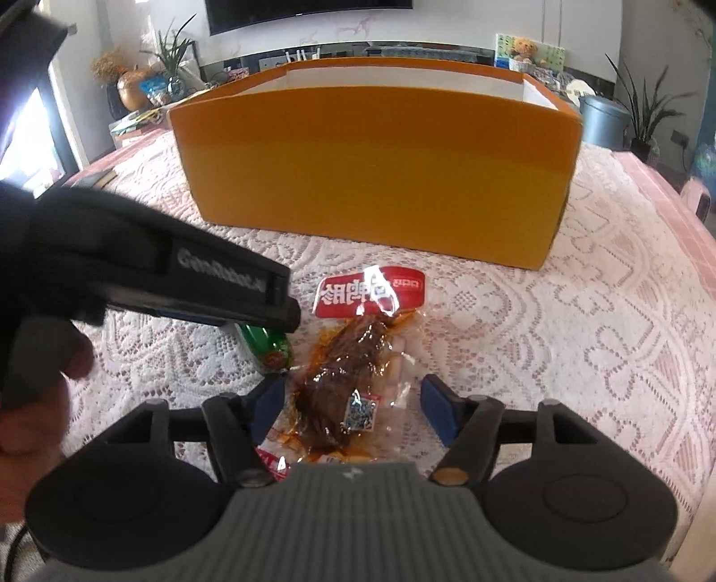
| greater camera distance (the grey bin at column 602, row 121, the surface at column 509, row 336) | the grey bin at column 602, row 121 |
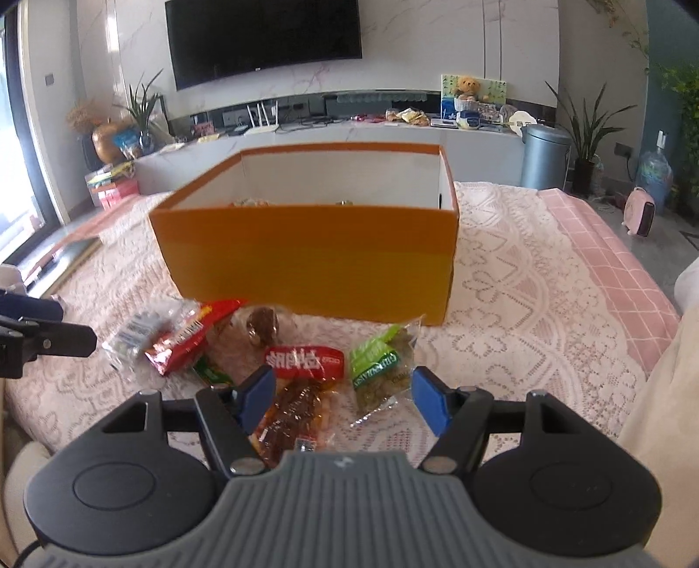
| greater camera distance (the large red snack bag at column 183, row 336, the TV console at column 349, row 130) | the TV console |
